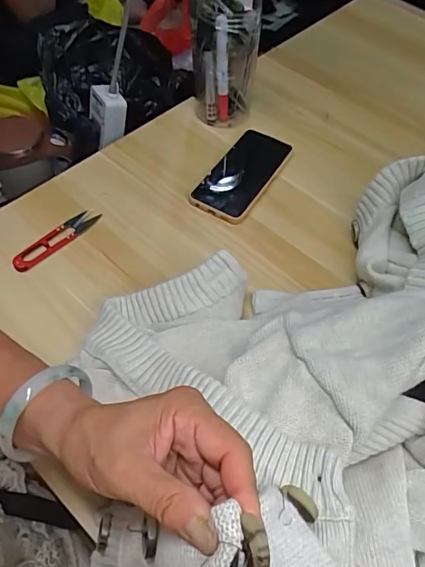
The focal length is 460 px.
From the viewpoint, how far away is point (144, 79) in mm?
765

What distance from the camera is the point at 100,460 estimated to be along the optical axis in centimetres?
22.9

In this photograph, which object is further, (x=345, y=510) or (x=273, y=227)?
(x=273, y=227)

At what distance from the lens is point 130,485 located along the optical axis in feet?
0.726

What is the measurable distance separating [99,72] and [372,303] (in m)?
0.593

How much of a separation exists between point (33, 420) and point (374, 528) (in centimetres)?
23.5

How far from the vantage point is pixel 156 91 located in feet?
2.531

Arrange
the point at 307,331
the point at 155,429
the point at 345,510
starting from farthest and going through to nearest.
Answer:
1. the point at 307,331
2. the point at 345,510
3. the point at 155,429

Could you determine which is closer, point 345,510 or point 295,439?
point 345,510

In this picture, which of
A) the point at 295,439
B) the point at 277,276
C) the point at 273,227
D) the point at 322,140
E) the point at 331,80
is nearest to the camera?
the point at 295,439

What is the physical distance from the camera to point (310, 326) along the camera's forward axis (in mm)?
374

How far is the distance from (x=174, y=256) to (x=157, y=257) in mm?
21

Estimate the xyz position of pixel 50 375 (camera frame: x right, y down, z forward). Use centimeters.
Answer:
(-10.7, 6.1, 30.3)

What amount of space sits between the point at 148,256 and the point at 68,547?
32.0 centimetres

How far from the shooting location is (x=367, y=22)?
32.91 inches

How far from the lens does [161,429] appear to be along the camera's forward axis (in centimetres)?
24.4

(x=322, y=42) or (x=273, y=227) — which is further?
(x=322, y=42)

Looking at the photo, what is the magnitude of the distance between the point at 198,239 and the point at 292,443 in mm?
306

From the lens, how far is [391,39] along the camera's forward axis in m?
0.817

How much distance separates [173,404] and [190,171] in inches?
17.03

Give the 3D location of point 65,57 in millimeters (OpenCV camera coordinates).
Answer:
(-228, -350, 728)

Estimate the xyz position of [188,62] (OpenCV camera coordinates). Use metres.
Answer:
(-0.042, -0.389, 0.826)

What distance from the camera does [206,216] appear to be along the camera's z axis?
1.914 feet
